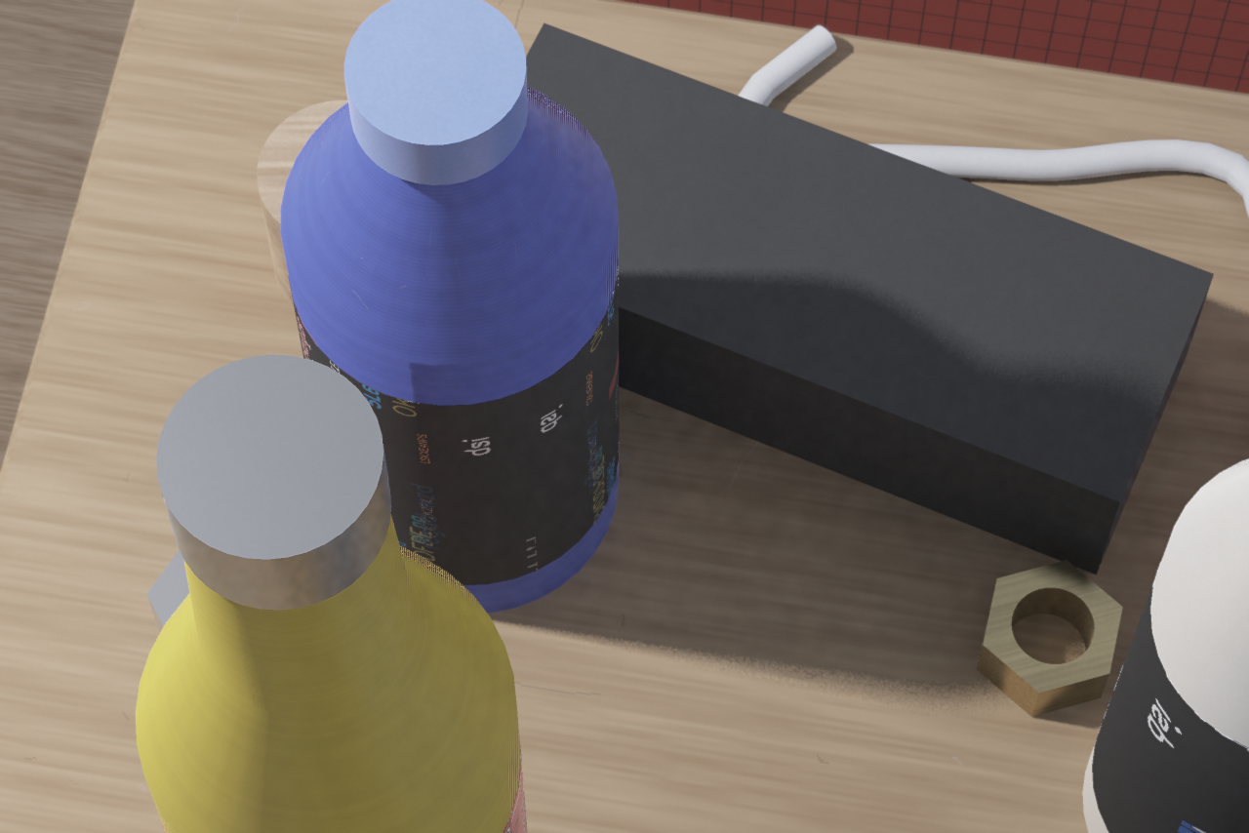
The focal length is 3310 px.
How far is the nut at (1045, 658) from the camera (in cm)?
66.6
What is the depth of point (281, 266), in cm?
69.5
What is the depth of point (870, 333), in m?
0.665
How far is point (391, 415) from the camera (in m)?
0.599
